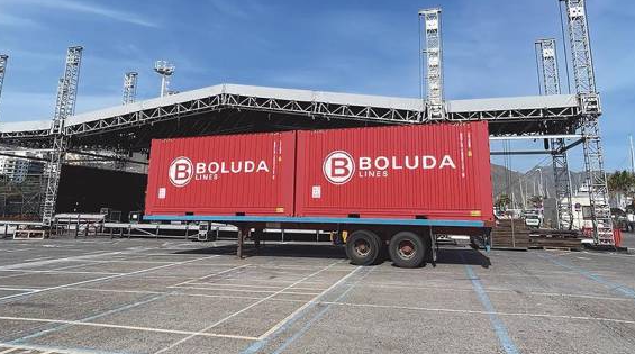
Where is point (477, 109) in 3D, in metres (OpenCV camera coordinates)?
(10.77, -4.55, 25.68)

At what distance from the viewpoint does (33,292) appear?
8.66 m

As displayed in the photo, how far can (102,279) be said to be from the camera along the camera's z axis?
33.8 ft

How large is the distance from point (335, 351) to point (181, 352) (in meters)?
1.91

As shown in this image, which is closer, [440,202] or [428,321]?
[428,321]

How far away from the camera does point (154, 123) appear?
3253cm

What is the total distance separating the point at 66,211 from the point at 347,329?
132 feet

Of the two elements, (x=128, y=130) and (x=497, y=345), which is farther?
(x=128, y=130)

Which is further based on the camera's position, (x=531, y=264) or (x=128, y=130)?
(x=128, y=130)

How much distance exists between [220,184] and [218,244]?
8.20 meters

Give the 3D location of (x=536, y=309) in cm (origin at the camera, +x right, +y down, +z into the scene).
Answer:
(401, 242, 700)

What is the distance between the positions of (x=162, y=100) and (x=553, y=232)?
2777 cm

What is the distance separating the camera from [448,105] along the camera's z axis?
84.9 ft

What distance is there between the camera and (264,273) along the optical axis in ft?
36.7

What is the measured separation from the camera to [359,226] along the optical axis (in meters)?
13.3

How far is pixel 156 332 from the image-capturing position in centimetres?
578

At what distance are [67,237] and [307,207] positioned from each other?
22601 mm

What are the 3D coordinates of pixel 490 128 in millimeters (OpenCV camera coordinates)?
(13597, -3801, 29898)

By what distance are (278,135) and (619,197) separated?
7482 centimetres

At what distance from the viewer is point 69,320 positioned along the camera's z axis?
644 cm

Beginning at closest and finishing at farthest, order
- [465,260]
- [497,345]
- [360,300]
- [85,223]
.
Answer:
[497,345]
[360,300]
[465,260]
[85,223]

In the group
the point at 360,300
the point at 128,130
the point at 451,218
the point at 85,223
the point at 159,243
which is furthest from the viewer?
the point at 128,130

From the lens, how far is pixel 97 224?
28.8 m
